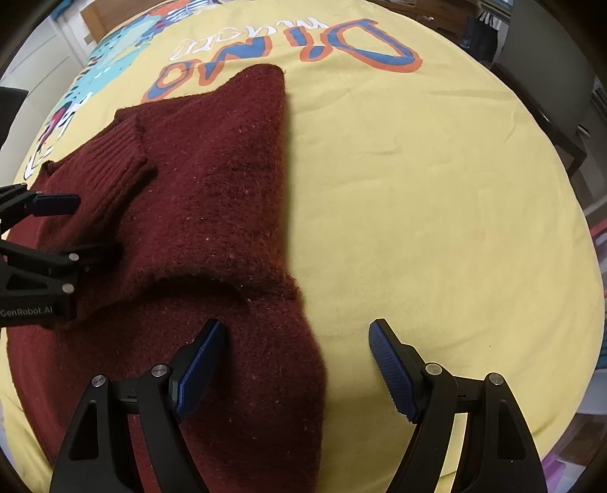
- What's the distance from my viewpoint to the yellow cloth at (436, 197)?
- About 13.3 cm.
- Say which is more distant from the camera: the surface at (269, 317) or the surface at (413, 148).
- The surface at (413, 148) is further.
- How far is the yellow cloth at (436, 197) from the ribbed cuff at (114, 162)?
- Estimated: 24.1 cm.
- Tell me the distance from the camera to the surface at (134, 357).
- 11.2 cm.
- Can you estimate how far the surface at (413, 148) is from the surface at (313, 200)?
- They're about 8.8 cm apart.
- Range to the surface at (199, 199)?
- Roughly 11.6 cm.
